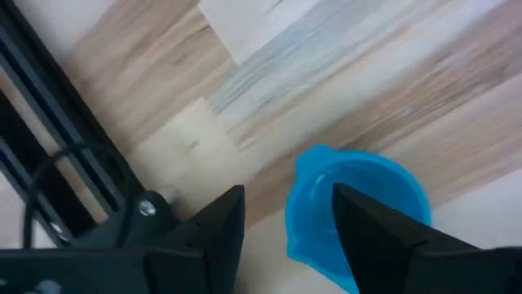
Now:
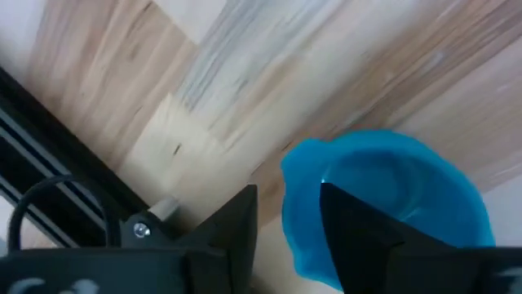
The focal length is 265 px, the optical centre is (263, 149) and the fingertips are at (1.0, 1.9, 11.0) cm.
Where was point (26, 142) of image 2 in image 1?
[50, 109]
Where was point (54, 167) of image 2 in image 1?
[69, 138]
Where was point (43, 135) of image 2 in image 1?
[69, 108]
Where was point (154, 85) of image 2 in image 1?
[190, 87]
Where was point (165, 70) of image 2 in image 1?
[203, 78]
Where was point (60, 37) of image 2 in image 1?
[117, 31]
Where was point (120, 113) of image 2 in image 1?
[149, 105]
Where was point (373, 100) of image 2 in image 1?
[361, 132]
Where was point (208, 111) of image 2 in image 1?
[231, 117]
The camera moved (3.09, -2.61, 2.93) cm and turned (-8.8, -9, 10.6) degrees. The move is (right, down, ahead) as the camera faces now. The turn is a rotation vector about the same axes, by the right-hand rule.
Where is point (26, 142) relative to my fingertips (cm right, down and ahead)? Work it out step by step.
Same point in image 1: (50, 109)
Lens distortion: small
Corrected for the turn = (50, 109) rotated by (8.8, 9, -10.6) degrees = (101, 106)
Shift in x = 101 − 26 = 75 px
Pixels from centre = 101 − 263 = -162 px
Depth = (focal length × move right − pixels from centre × move ahead) / shift = (265 × 3.09 − (-162) × 2.93) / 75 = (818.85 − (-474.66)) / 75 = 1293.51 / 75 = 17.2 cm
Right of the camera ≈ -15.6 cm
Down from the camera ≈ -0.5 cm
From the fingertips = (right, down, depth) − fingertips = (-15.6, -0.5, 17.2) − (1.0, 1.9, 11.0) = (-16.6, -2.4, 6.2) cm
Would the fingertips close on that exact spot? no
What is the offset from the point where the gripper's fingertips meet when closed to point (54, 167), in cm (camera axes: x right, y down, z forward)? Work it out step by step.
Same point in image 1: (69, 138)
Lens distortion: small
Corrected for the turn = (69, 138) rotated by (8.8, 9, -10.6) degrees = (123, 129)
Shift in x = 123 − 54 = 69 px
Pixels from centre = 123 − 263 = -140 px
Depth = (focal length × move right − pixels from centre × move ahead) / shift = (265 × 3.09 − (-140) × 2.93) / 69 = (818.85 − (-410.2)) / 69 = 1229.05 / 69 = 17.8 cm
Right of the camera ≈ -14.3 cm
Down from the camera ≈ 1.2 cm
From the fingertips = (right, down, depth) − fingertips = (-14.3, 1.2, 17.8) − (1.0, 1.9, 11.0) = (-15.3, -0.7, 6.8) cm
Would the fingertips close on that exact spot? no
